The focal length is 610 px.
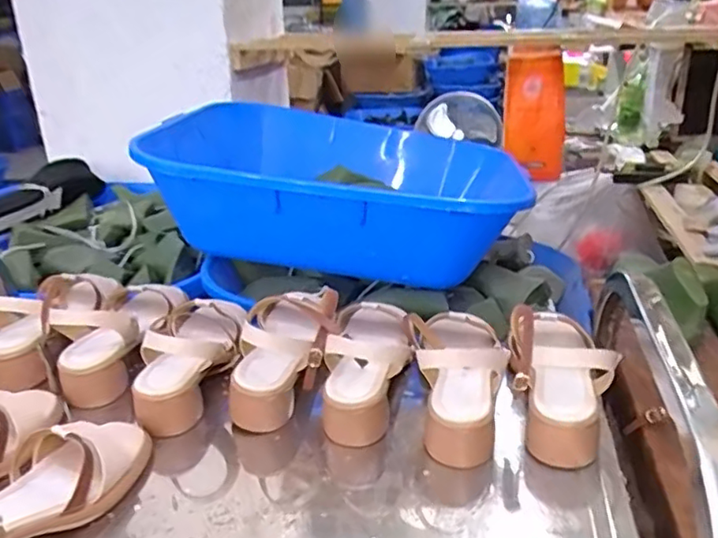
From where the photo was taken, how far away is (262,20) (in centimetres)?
127.8

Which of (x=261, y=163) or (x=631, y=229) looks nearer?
(x=261, y=163)

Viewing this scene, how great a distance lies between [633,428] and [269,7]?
1.088 m

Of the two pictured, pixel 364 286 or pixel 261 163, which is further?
pixel 261 163

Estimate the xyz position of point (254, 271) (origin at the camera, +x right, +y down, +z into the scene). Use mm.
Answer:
(-165, 4, 964)

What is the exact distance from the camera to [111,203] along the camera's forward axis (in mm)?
1349

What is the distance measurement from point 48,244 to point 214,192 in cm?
45.9

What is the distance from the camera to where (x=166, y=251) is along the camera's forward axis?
1119mm

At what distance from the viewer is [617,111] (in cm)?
185.2

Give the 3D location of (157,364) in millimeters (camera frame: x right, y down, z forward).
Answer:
(-219, 104, 666)

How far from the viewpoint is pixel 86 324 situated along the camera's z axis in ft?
2.304

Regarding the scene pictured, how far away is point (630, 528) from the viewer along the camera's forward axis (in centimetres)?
50.6

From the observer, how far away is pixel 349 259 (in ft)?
3.104

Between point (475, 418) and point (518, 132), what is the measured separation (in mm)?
1103

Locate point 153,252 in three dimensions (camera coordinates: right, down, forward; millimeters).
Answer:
(-377, -31, 1122)

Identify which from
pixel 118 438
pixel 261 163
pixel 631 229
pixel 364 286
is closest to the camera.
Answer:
pixel 118 438

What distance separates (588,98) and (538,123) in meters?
1.354

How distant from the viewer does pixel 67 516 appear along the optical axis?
1.702 ft

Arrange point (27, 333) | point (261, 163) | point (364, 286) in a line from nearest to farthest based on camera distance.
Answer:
point (27, 333)
point (364, 286)
point (261, 163)

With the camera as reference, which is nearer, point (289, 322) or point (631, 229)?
point (289, 322)

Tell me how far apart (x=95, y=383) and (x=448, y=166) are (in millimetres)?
755

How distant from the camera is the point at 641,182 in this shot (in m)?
1.491

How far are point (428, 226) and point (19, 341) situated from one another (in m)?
0.534
